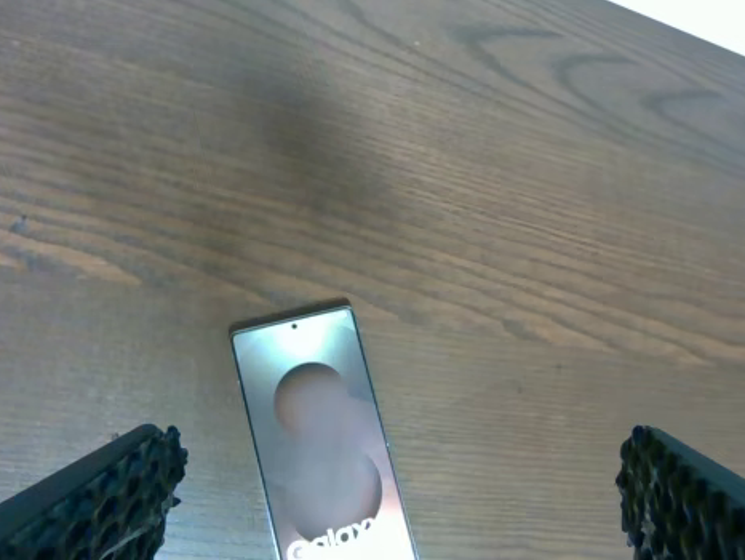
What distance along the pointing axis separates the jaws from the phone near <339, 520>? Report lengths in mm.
135 mm or so.

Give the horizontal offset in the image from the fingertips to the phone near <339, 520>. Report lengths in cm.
Roughly 4 cm left.

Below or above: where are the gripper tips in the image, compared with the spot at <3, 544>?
In the image, the gripper tips are above the spot at <3, 544>.

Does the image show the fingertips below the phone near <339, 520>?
No.

